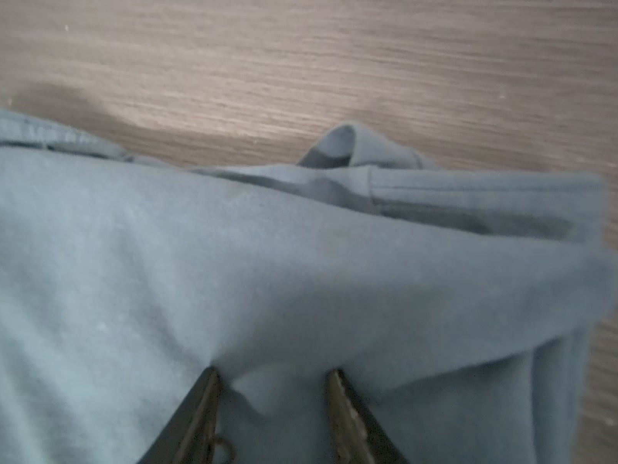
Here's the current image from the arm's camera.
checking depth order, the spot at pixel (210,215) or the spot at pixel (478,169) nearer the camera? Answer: The spot at pixel (210,215)
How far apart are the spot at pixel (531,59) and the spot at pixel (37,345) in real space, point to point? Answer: Approximately 0.226m
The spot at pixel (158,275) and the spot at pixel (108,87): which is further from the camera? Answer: The spot at pixel (108,87)
